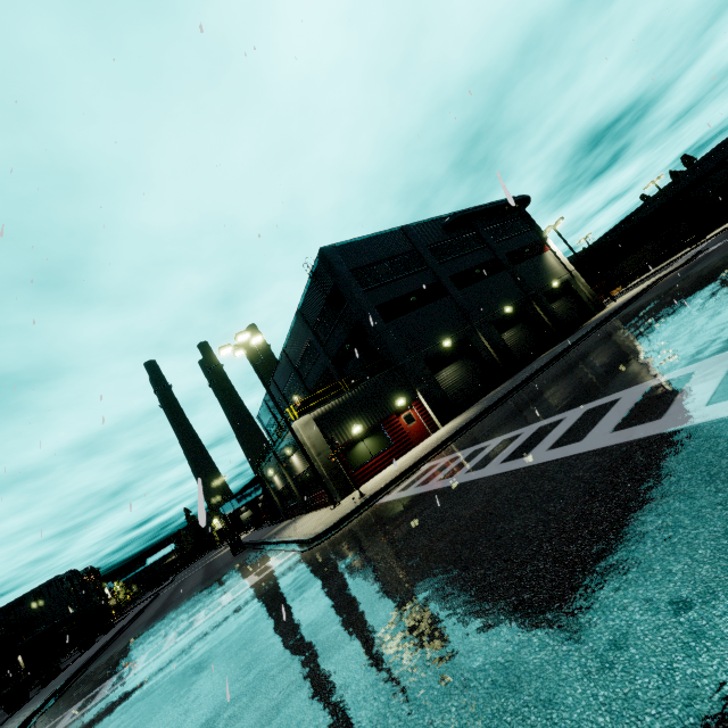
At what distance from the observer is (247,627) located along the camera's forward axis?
8.59 meters

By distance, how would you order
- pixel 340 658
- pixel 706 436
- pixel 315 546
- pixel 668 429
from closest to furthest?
pixel 706 436
pixel 340 658
pixel 668 429
pixel 315 546

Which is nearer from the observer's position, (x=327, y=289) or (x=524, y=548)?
(x=524, y=548)

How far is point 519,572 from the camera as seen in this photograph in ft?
13.1

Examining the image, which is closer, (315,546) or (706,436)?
(706,436)

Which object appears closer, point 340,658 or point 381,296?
point 340,658

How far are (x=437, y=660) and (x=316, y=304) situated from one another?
27.8 meters

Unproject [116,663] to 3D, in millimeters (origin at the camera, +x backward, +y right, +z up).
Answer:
(-15828, -10758, -13033)

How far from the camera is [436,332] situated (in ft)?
87.4

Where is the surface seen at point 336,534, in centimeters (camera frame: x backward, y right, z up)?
(-1283, -98, -599)

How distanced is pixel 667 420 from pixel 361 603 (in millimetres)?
5412

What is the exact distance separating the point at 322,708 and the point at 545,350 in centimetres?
3150

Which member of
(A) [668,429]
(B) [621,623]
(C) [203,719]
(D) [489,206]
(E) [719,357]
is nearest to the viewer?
(B) [621,623]

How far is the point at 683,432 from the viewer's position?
4676mm

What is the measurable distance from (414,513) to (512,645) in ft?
19.8

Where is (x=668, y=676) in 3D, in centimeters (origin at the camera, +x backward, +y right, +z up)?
(-214, 179, -183)

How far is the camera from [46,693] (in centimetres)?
1925

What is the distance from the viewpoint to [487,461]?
9.42 m

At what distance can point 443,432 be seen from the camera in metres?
19.9

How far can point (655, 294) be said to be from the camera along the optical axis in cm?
2281

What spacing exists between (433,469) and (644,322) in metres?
10.8

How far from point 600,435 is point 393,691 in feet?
16.9

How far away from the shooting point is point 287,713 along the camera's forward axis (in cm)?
419
